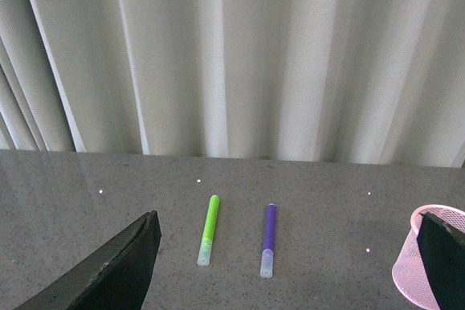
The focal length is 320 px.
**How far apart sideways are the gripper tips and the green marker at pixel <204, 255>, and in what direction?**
Taken left-right from the claw, the green marker at pixel <204, 255> is located 81 millimetres to the left.

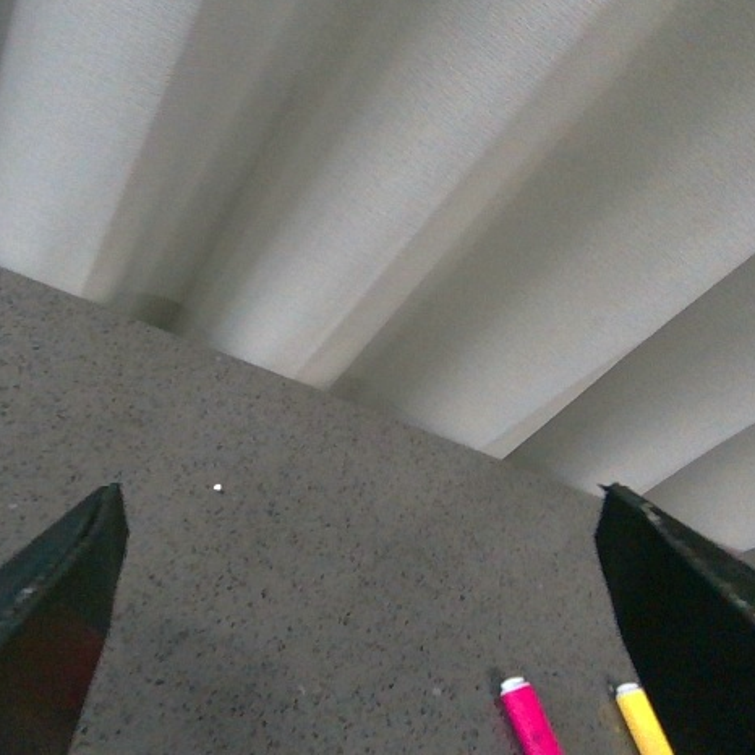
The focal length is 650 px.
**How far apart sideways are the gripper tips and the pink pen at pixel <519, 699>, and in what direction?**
Taken left-right from the claw, the pink pen at pixel <519, 699> is located 100 millimetres to the right.

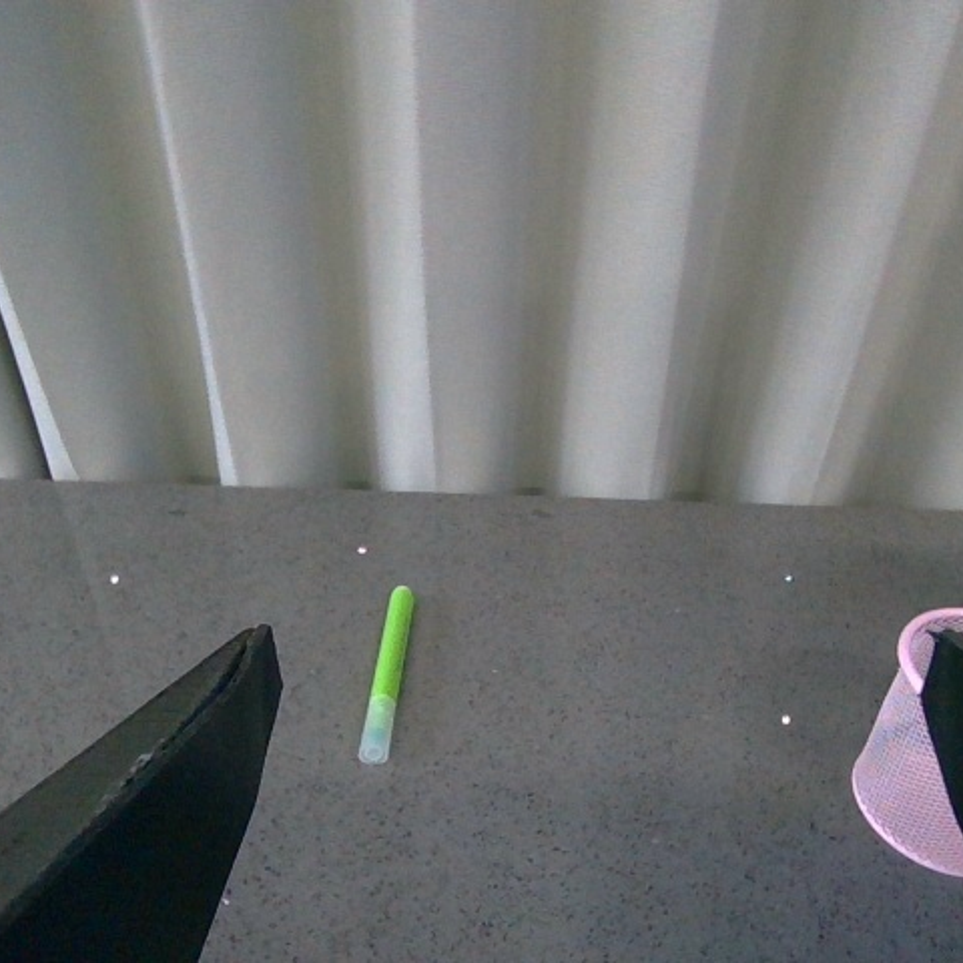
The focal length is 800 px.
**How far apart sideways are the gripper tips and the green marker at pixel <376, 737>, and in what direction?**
Taken left-right from the claw, the green marker at pixel <376, 737> is located 88 millimetres to the left.

